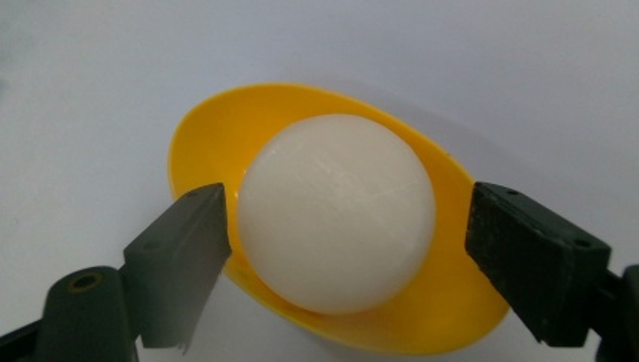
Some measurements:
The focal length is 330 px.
Of the surface at <550, 267> and the surface at <23, 150>, which one is farther from the camera? Tell me briefly. My answer is the surface at <23, 150>.
Tell me which of the surface at <124, 29> and the surface at <82, 242> is more distant from the lens. Tell me briefly. The surface at <124, 29> lies farther out.
Check if the surface at <119, 275> is closer to camera than the surface at <92, 216>. Yes
What is the distance between the camera and the surface at <480, 79> (centimeters)? Tell me briefly. Its depth is about 17.3 cm.
What's the spatial distance between the surface at <550, 267> and the surface at <480, 79> (centimeters)? Tell me briefly. They're about 13.4 cm apart.
Distance from the surface at <23, 150> to the surface at <82, 242> (centimeters)? Tell me briefly. Approximately 8.4 cm.
